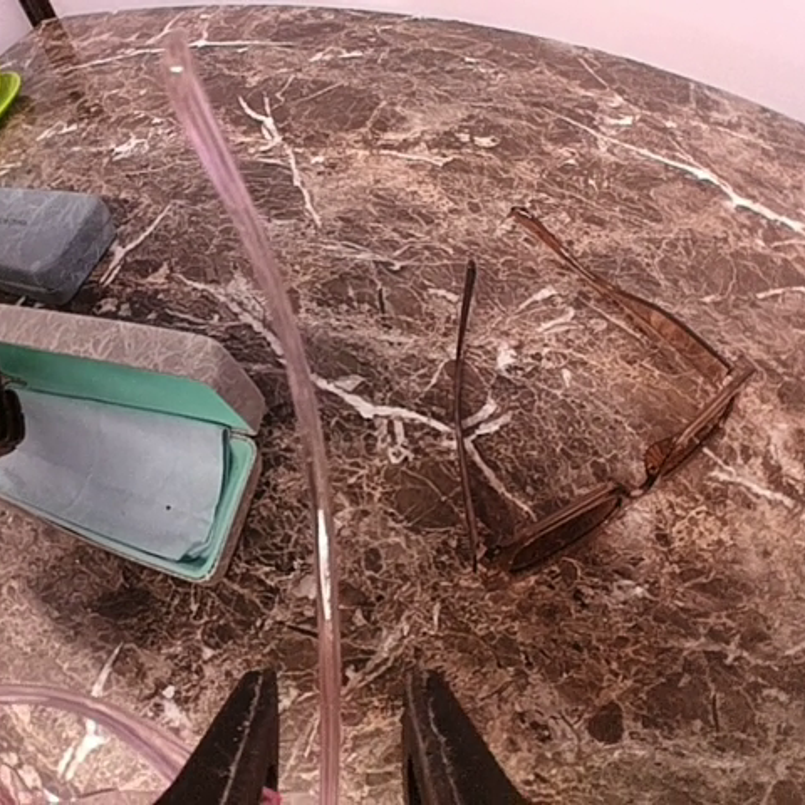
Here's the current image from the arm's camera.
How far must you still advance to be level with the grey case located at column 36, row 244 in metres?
0.254 m.
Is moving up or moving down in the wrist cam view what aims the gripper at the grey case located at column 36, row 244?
Up.
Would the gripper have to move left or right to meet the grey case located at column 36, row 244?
Left.
